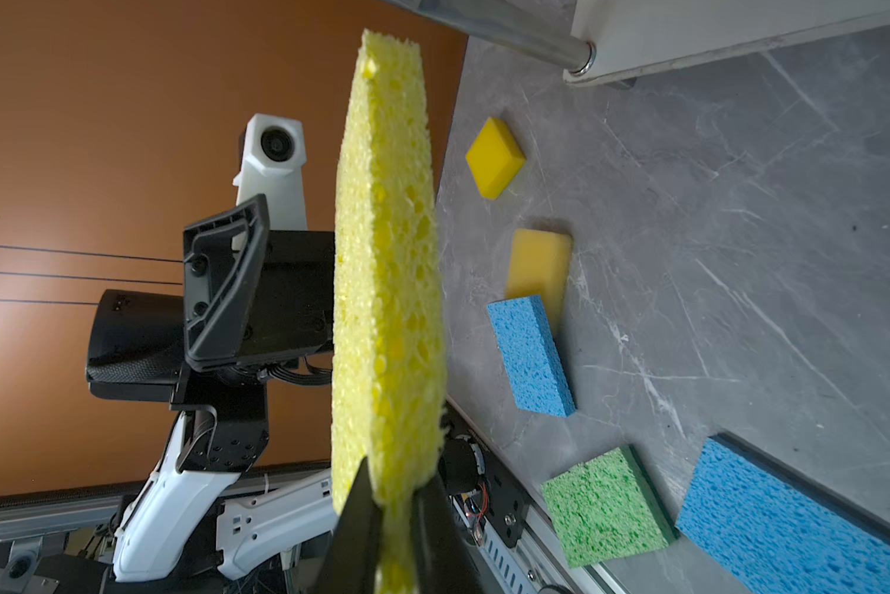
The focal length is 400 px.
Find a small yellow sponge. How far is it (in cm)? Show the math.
Pixel: (540, 251)
Edges: (508, 276), (565, 285)
Size in pixels = sqrt((565 - 508)**2 + (285 - 276)**2) = 58 px
Real size ~ 6.7 cm
Depth = focal length * real size / size in pixels = 400 * 6.7 / 58 = 46.2 cm
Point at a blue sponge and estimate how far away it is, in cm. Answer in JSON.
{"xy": [521, 325], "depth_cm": 43.6}
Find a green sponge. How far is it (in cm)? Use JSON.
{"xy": [607, 514], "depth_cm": 35.6}
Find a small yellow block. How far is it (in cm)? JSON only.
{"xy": [497, 160], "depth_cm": 53.4}
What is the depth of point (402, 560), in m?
0.074
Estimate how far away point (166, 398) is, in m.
0.285
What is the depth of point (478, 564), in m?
0.527
